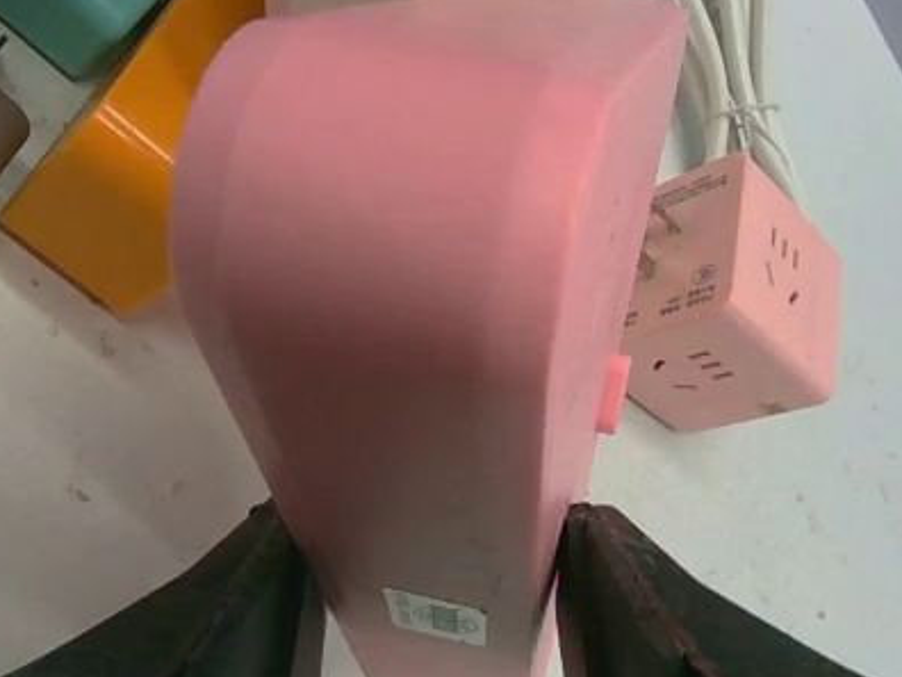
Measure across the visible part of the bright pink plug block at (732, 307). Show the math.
True span ≈ 8.4 cm
Edge pixels: (732, 156), (732, 422)
Span in pixels = 422 - 156 = 266 px
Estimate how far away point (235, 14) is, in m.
0.190
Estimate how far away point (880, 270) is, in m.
0.500
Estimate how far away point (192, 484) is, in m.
0.215
